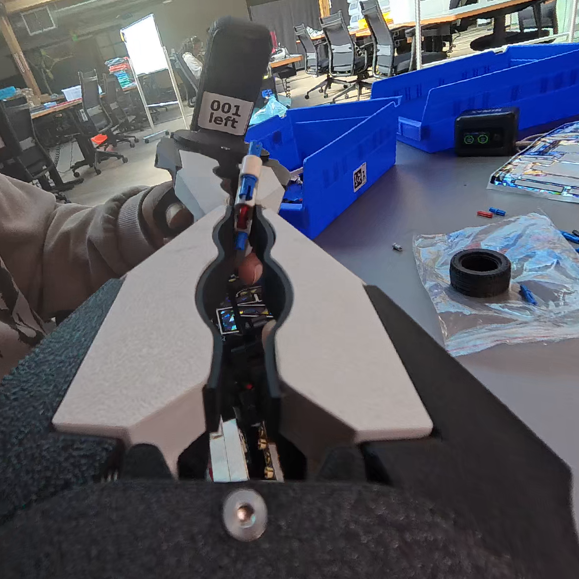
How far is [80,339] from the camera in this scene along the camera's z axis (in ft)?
0.251

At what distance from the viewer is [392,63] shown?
10.335 ft

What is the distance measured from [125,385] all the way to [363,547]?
0.146 ft

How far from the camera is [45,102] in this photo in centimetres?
408.5

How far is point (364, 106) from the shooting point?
610 millimetres

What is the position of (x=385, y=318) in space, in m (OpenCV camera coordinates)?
(0.020, 0.006, 0.089)

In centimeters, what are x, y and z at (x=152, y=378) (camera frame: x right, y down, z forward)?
(-2.6, 1.6, 7.1)

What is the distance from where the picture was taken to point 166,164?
0.721 ft

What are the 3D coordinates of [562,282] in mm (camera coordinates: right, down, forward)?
(194, -9, 307)

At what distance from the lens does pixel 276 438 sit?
21.5cm

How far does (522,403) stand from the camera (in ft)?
0.836

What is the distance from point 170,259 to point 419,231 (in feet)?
1.273

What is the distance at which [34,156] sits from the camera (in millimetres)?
3144

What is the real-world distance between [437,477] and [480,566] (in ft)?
0.040

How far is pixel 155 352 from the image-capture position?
7.6 cm
